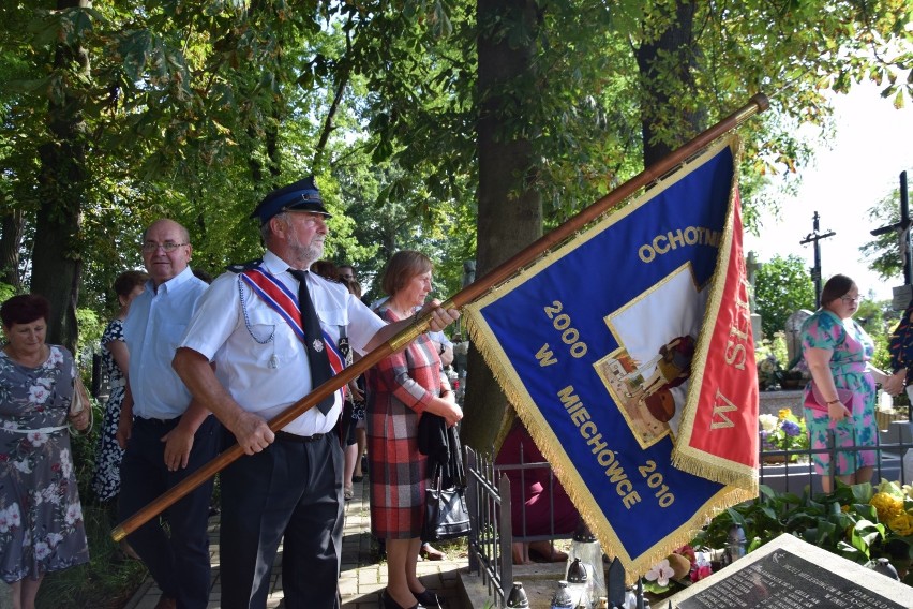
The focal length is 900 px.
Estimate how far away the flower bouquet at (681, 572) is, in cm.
442.2
